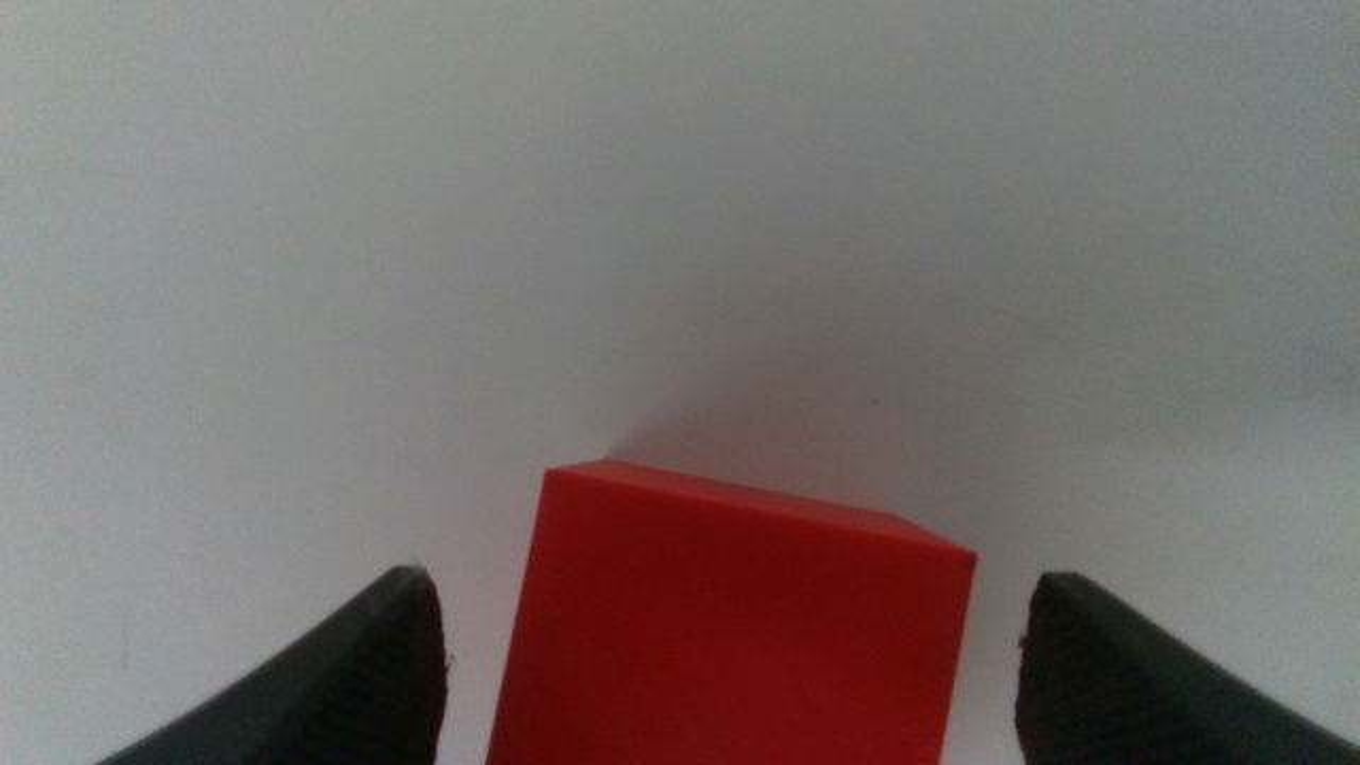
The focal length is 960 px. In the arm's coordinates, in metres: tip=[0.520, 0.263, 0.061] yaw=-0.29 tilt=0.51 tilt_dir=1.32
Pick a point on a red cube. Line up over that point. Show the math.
Red cube: at (734, 619)
Spot straight below the gripper: (725, 646)
Offset right in the image ~ 0.001 m
Offset up in the image ~ 0.004 m
Image right, in the arm's axes = (cos(yaw), sin(yaw)) = (cos(-0.29), sin(-0.29)) = (0.958, -0.286)
Image up, in the arm's axes = (-sin(yaw), cos(yaw)) = (0.286, 0.958)
Move = offset right * image right + offset up * image up = 0.001 * (0.958, -0.286) + 0.004 * (0.286, 0.958) = (0.002, 0.004) m
Goal = tip + move = (0.520, 0.263) + (0.002, 0.004) = (0.522, 0.267) m
Distance to move = sqrt(0.002**2 + 0.004**2) = 0.004 m
Already lined up (within 0.02 m)? 0.004 < 0.02, so yes
